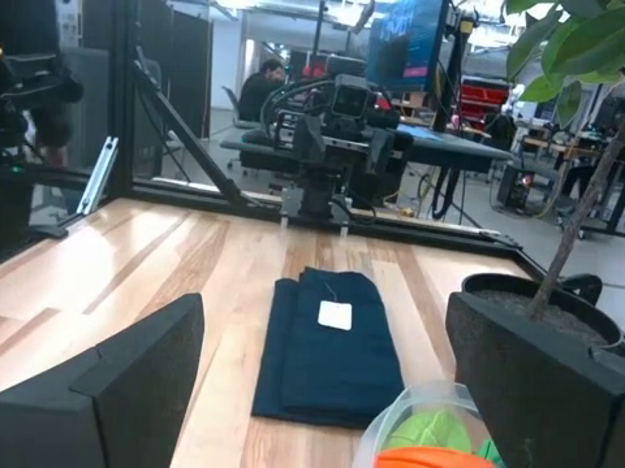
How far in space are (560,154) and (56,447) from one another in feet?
17.43

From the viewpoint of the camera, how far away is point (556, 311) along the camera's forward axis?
0.40 m

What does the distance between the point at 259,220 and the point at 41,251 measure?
0.36 meters

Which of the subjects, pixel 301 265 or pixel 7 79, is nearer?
pixel 301 265

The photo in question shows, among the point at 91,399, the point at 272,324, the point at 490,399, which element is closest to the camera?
the point at 91,399

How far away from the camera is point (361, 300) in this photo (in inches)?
19.83

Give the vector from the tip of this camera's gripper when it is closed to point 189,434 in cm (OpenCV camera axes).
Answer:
(-9.2, 12.4, 18.5)

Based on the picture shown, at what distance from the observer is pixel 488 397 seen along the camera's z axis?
90 mm

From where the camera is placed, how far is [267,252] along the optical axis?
630 mm

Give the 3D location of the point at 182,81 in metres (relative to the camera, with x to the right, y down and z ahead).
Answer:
(-1.208, -1.423, 3.863)

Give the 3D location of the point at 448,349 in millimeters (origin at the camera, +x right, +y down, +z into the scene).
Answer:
(145, 124, 463)

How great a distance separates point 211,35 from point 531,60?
430.6 centimetres

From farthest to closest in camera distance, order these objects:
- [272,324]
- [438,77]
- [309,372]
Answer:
1. [438,77]
2. [272,324]
3. [309,372]

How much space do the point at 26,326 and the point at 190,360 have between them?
14.50 inches

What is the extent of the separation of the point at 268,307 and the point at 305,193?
12.99 inches

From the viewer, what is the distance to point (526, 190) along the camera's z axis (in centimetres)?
485.1

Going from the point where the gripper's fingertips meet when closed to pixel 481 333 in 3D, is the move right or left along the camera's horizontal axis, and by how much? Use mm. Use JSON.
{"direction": "right", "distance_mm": 32}

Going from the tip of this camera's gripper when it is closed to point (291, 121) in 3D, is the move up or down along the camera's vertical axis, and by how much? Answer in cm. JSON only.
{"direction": "up", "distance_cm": 17.0}

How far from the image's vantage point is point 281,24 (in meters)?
4.09

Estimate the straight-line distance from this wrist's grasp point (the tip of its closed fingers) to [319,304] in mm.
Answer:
377

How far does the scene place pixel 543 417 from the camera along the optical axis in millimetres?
74

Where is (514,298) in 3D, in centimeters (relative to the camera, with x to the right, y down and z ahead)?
(18.9, 6.1, 40.7)

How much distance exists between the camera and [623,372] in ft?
0.22

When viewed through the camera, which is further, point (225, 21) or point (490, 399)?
point (225, 21)

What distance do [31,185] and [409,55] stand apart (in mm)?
940

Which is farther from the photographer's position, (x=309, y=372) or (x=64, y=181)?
(x=64, y=181)

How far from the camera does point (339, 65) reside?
2.063 feet
